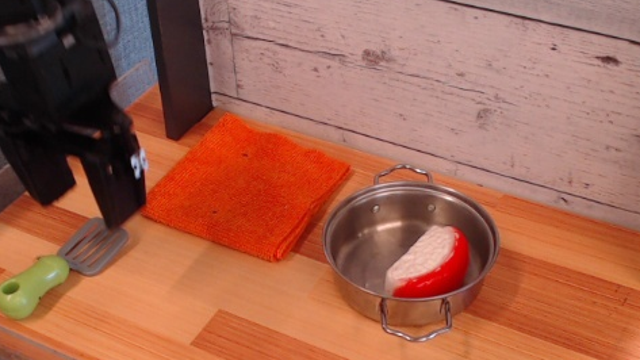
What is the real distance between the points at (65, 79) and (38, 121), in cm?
2.6
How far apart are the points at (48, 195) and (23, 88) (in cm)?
8.1
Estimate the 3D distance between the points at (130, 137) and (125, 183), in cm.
2.9
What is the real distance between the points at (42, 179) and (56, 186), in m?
0.011
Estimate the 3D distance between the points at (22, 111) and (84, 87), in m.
0.034
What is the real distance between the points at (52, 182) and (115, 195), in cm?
6.9
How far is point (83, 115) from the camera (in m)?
0.403
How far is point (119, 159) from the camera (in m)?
0.408
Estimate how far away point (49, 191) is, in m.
0.466
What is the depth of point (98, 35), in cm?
41.0
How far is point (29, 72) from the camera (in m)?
0.388
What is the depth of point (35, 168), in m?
0.453
